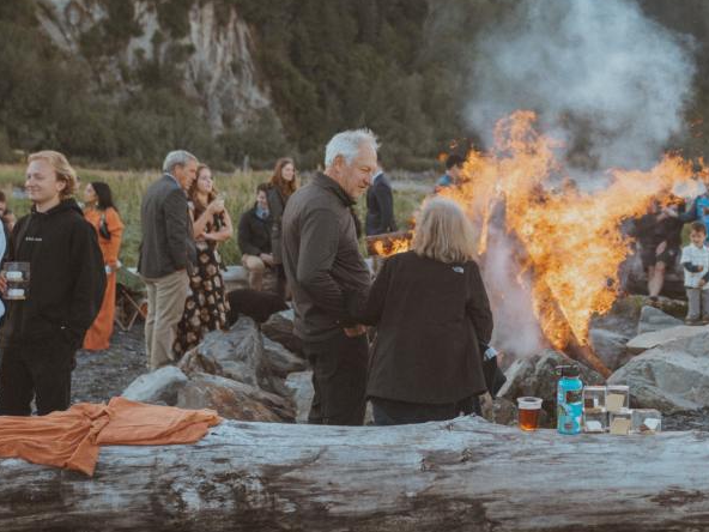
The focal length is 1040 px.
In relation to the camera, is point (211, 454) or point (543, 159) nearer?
point (211, 454)

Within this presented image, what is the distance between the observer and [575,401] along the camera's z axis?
5.96 m

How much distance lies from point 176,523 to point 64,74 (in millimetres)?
72921

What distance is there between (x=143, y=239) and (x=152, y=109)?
221ft

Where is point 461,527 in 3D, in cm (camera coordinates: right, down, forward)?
(52, 121, 494)

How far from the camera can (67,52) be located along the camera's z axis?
3056 inches

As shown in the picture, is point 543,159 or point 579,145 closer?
point 543,159

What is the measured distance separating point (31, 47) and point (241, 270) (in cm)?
6688

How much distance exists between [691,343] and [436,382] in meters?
5.61

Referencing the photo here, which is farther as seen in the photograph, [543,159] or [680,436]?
[543,159]

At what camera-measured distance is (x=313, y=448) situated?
514cm

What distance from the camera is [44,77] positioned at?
239 ft

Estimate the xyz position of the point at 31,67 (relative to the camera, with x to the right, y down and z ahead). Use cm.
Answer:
(-2124, -1343, 7254)

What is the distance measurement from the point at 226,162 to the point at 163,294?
63.8 m

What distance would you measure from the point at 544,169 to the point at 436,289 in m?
7.40

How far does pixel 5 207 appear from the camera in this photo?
11.7m

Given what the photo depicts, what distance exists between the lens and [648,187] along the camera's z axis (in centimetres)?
1473

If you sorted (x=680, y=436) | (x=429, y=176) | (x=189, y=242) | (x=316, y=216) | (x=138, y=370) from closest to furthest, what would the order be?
1. (x=680, y=436)
2. (x=316, y=216)
3. (x=189, y=242)
4. (x=138, y=370)
5. (x=429, y=176)

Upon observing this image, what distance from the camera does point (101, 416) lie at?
5.40 m

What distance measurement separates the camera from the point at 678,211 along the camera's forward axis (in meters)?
15.4

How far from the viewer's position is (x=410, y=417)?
237 inches

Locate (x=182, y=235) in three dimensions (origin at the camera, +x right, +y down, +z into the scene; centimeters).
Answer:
(-150, -29, 962)

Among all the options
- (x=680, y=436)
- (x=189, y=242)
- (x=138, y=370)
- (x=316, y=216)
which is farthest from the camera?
(x=138, y=370)
